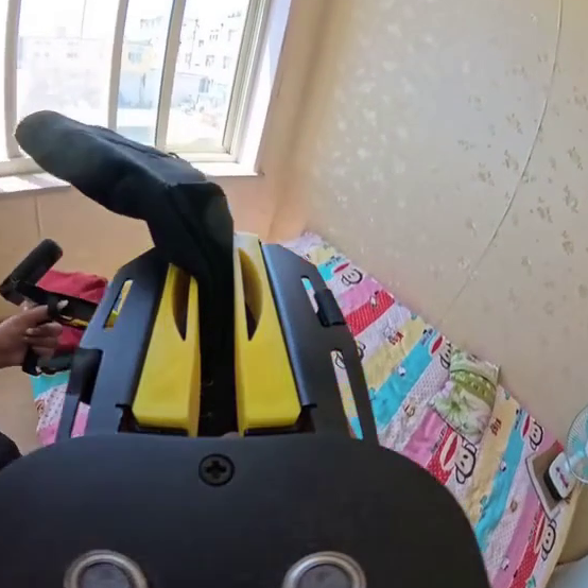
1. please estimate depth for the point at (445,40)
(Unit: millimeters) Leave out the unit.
1135
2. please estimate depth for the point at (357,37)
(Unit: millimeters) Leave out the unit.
1408
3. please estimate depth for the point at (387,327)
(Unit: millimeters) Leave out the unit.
1551
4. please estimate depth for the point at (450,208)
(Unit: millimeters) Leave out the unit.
1445
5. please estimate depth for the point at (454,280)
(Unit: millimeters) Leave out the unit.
1527
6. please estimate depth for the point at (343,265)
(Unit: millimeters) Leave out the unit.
1842
